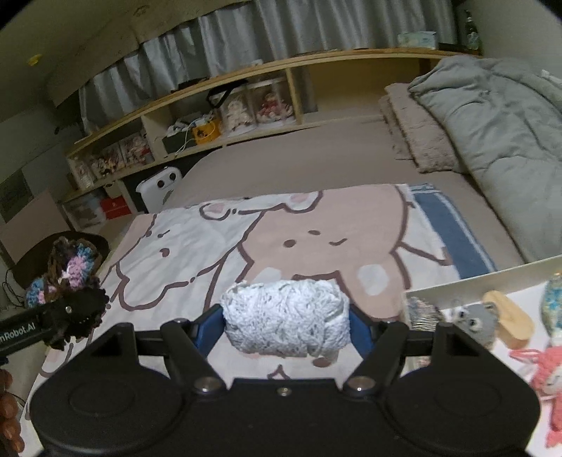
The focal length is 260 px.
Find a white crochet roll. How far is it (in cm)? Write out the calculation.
Pixel: (281, 318)
Endpoints: (224, 318), (348, 318)
Span in pixels = 348 - 224 = 124 px
True span ≈ 6.0 cm
Depth = focal length × true span / span in pixels = 260 × 6.0 / 124 = 12.6 cm
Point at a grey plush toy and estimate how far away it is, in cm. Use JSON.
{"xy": [478, 319], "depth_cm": 21.6}
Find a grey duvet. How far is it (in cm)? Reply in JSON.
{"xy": [502, 148], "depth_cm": 39.8}
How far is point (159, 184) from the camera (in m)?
1.037
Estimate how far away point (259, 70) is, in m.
0.843
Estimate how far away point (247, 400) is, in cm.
5.1
